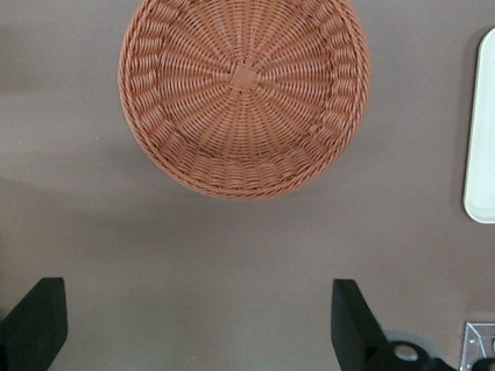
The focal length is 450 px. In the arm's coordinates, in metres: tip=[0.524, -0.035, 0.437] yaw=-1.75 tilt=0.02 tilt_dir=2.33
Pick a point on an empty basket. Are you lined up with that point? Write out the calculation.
Empty basket: pixel (246, 73)
Spot straight below the gripper: (229, 120)
Gap right in the image ≈ 0.023 m
Gap up in the image ≈ 0.059 m
Image right, in the arm's axes = (cos(yaw), sin(yaw)) = (cos(-1.75), sin(-1.75)) = (-0.178, -0.984)
Image up, in the arm's axes = (-sin(yaw), cos(yaw)) = (0.984, -0.178)
Move = gap right × image right + gap up × image up = 0.023 × (-0.178, -0.984) + 0.059 × (0.984, -0.178) = (0.054, -0.033) m
New position = tip + move = (0.524, -0.035) + (0.054, -0.033) = (0.578, -0.068) m
Length of the move = √(0.054² + (-0.033)²) = 0.063 m
Lined up (within 0.02 m)? 0.063 ≥ 0.02, so no
